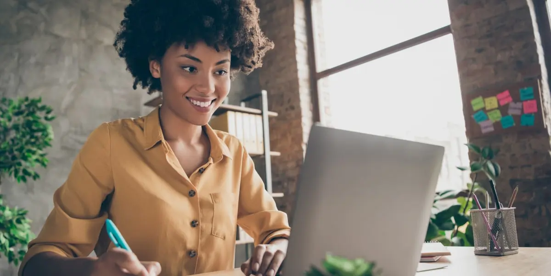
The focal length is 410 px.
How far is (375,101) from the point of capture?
3.62m

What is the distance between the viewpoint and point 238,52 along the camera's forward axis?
52.4 inches

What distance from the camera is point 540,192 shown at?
98.2 inches

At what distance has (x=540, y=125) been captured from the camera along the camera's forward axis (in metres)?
2.53

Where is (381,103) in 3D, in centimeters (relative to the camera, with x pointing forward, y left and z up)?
(357, -92, 30)

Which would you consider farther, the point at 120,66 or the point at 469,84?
the point at 120,66

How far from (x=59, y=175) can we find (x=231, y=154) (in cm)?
244

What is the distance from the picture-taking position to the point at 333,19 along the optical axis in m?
4.06

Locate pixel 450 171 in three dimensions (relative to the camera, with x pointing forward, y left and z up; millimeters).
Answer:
(3088, -1308, -252)

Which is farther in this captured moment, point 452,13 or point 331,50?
point 331,50

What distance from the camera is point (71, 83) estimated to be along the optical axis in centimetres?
329

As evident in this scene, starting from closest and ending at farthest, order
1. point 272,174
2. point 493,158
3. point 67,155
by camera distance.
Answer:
point 493,158
point 67,155
point 272,174

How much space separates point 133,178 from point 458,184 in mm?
2666

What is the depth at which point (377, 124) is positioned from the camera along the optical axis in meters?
3.61

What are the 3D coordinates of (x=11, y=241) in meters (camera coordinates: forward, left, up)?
(2.34, 1.49, -0.58)

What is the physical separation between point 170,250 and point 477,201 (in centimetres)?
88

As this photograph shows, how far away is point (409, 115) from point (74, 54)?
2769 millimetres

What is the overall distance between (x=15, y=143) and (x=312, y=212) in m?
2.62

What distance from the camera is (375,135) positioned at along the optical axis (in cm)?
55

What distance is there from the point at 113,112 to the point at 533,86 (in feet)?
10.1

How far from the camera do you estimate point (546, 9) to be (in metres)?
2.69

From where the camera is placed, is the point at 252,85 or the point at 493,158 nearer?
the point at 493,158

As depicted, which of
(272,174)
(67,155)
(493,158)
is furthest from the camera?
(272,174)
